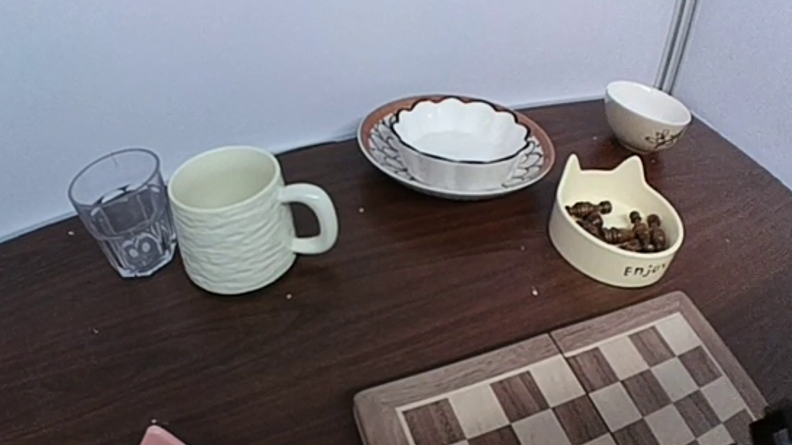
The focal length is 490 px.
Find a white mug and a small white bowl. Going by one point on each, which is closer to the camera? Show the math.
White mug: at (228, 239), depth ~ 34.9 cm
Small white bowl: at (647, 119), depth ~ 48.0 cm
Compare the depths: 34.9 < 48.0
Answer: white mug
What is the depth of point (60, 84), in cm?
40.5
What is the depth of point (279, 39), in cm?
47.1
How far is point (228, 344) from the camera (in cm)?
35.8
